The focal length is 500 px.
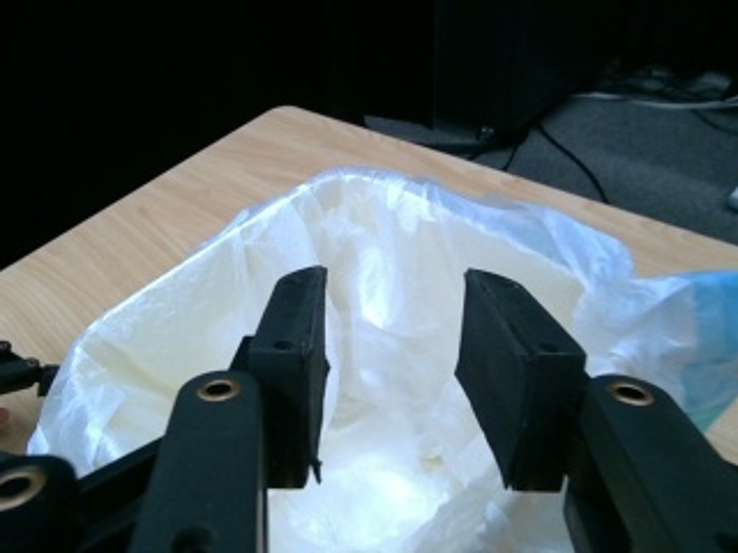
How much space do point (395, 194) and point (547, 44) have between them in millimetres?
1572

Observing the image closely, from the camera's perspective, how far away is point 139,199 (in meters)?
0.526

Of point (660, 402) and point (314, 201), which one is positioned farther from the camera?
point (314, 201)

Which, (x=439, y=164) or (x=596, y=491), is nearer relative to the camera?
(x=596, y=491)

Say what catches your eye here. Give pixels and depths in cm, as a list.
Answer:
- bag (407,346): 25.0 cm

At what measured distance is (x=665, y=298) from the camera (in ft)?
0.467

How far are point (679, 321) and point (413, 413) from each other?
5.94 inches

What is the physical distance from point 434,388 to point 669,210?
140.1 centimetres

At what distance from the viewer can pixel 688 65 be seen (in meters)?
1.843

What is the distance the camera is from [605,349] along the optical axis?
0.154 meters

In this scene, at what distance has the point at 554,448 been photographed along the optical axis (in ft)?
0.254

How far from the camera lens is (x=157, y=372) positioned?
208 millimetres

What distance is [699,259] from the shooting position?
14.62 inches

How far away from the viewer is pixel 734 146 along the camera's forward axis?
1.555 m

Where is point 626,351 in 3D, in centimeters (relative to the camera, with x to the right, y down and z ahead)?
(7.6, 2.2, 15.1)

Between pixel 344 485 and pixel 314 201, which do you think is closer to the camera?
pixel 314 201

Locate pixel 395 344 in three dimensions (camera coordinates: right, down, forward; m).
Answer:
(0.013, 0.034, 0.251)

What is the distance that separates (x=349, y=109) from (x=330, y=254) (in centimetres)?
117.6
